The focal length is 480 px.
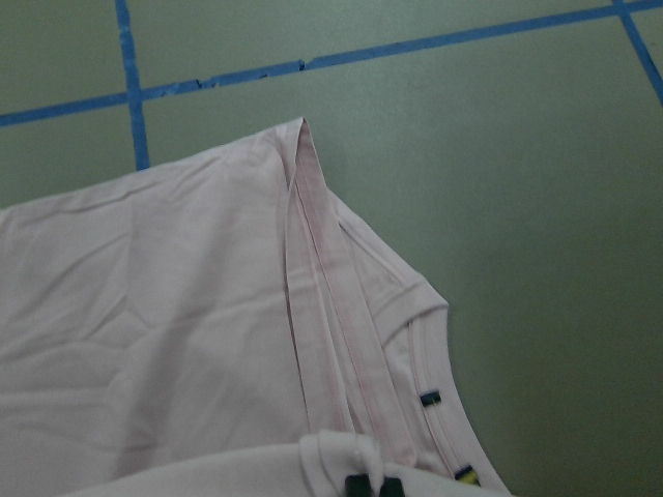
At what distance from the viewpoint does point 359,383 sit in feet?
0.966

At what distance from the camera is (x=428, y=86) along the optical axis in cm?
35.9

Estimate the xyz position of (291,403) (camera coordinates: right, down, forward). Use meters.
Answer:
(-0.025, 0.095, 0.290)

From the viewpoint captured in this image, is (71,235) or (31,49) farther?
(31,49)

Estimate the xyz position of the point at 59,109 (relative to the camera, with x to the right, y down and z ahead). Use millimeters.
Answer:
(-197, -100, 345)

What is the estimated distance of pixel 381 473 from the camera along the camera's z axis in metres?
0.183

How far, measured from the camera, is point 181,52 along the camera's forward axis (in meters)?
0.363

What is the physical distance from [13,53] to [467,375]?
40.0 cm

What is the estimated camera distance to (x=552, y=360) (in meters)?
0.302

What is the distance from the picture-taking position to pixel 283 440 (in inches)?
11.17

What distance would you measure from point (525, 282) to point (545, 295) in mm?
15

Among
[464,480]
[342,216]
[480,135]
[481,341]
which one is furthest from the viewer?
[480,135]

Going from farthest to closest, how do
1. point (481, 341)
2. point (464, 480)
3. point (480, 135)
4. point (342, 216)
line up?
1. point (480, 135)
2. point (342, 216)
3. point (481, 341)
4. point (464, 480)

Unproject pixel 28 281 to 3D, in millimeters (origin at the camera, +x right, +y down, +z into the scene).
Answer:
(-197, 22, 309)

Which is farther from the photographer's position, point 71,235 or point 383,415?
point 71,235

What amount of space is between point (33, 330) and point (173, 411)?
10.4 cm

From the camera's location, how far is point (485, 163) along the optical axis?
341 millimetres

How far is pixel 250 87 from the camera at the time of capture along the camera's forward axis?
0.354 meters

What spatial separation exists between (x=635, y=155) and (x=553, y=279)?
0.117m

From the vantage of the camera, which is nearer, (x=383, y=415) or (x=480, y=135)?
(x=383, y=415)

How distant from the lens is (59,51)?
361 millimetres

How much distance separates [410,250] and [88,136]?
0.789ft

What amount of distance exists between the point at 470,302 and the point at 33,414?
0.909ft
